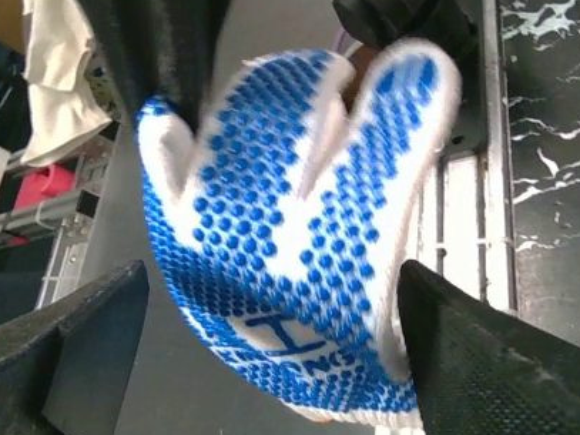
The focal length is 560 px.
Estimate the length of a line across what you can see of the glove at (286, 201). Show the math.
Actual span ~ 9.4 cm
Endpoints: (263, 390), (306, 52)
Apparent span = sqrt((306 - 263)**2 + (390 - 52)**2) = 341 px
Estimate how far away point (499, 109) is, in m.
0.407
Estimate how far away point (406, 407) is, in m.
0.141
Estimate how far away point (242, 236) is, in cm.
12.2
